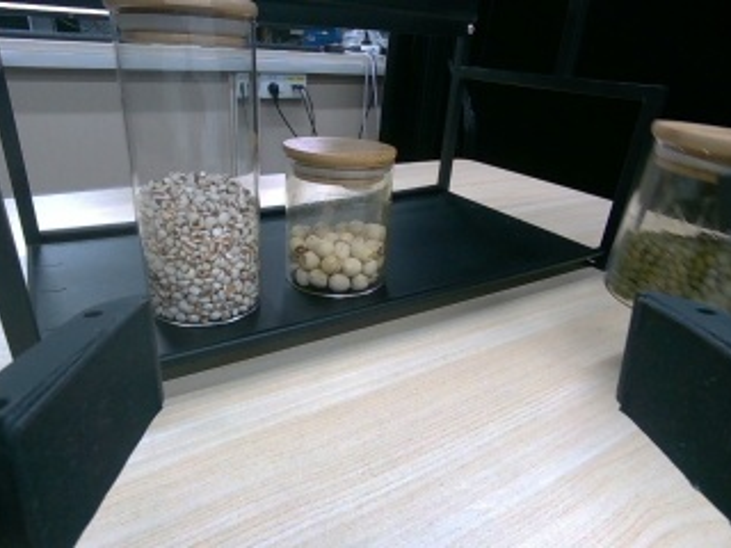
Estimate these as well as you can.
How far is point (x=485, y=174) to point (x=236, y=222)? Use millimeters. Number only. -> 576
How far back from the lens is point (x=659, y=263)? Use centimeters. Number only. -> 26.9
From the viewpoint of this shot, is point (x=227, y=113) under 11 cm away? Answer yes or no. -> No
